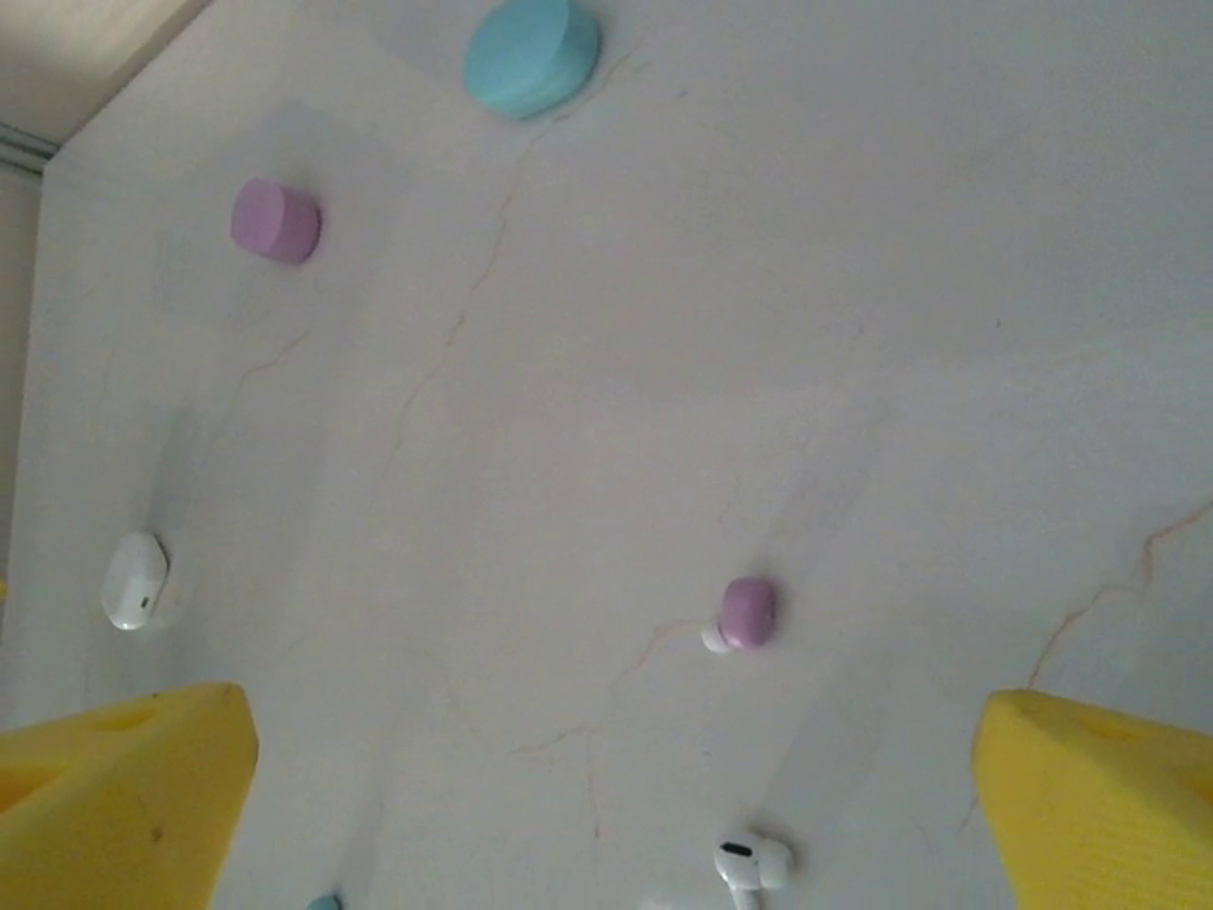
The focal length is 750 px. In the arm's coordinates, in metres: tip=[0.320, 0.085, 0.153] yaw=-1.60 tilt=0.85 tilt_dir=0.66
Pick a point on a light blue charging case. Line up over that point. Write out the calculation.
Light blue charging case: pixel (533, 52)
Where the gripper would land: (908, 639)
Error right in the image ≈ -0.120 m
Error up in the image ≈ 0.218 m
Image right, in the arm's axes = (cos(yaw), sin(yaw)) = (cos(-1.60), sin(-1.60)) = (-0.029, -1.000)
Image up, in the arm's axes = (-sin(yaw), cos(yaw)) = (1.000, -0.029)
Move = error right · image right + error up · image up = -0.120 · (-0.029, -1.000) + 0.218 · (1.000, -0.029) = (0.221, 0.114) m
Goal = tip + move = (0.320, 0.085) + (0.221, 0.114) = (0.541, 0.199) m
Length of the move = √(0.221² + 0.114²) = 0.249 m
Lined up before moving (within 0.02 m)? 0.249 ≥ 0.02, so no
